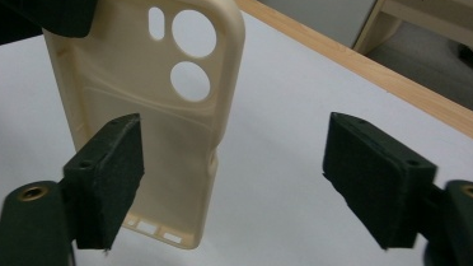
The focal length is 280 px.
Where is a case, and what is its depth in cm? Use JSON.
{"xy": [151, 65], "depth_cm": 11.6}
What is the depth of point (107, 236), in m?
0.070
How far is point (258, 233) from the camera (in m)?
0.238
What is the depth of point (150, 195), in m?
0.174
